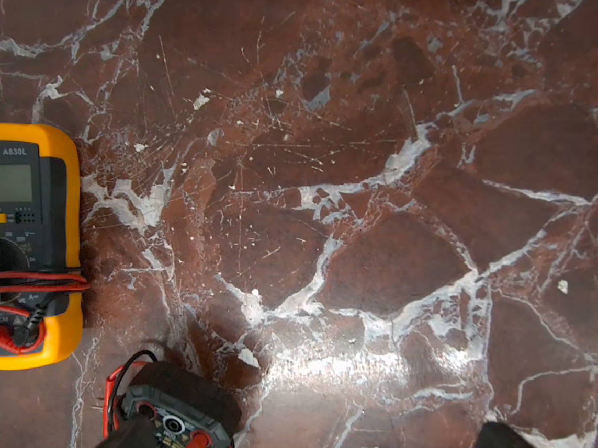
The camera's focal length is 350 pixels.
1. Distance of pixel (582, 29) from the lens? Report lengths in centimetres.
18.7 cm.
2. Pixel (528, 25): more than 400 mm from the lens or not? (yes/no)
No.
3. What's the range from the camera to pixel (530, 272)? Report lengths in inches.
7.9 in.
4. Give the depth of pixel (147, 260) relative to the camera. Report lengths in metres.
0.247 m.
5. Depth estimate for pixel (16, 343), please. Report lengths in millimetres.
212 mm.
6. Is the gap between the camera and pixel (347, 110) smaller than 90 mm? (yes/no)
No.
